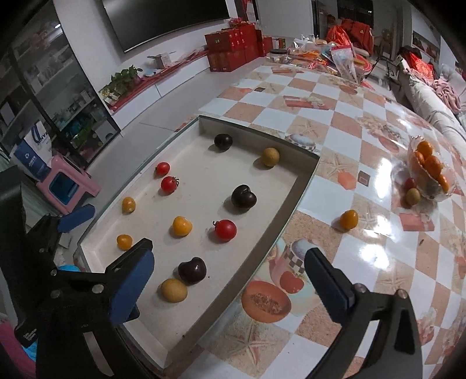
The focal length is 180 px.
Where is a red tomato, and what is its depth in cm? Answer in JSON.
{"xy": [225, 230], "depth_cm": 18.1}
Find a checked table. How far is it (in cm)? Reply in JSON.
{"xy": [364, 254], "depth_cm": 15.6}
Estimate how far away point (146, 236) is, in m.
0.21
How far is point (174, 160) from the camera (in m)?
0.28
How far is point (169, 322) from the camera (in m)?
0.15
